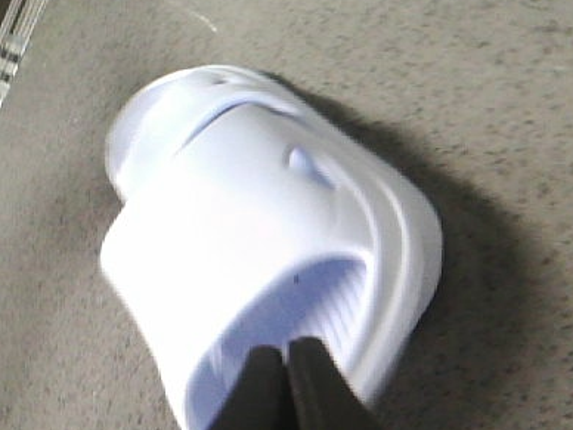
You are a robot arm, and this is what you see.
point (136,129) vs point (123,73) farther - point (123,73)
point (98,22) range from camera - 66.3 centimetres
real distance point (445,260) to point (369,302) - 8.1 centimetres
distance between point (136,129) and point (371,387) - 25.6 centimetres
